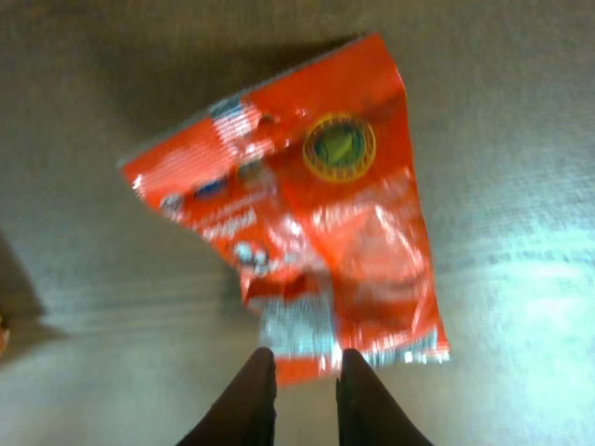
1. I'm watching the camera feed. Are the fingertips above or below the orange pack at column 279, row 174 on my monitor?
below
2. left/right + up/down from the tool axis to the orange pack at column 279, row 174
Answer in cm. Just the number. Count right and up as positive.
[-1.0, 2.6]
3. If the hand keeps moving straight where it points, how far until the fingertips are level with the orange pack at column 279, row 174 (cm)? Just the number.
6.7
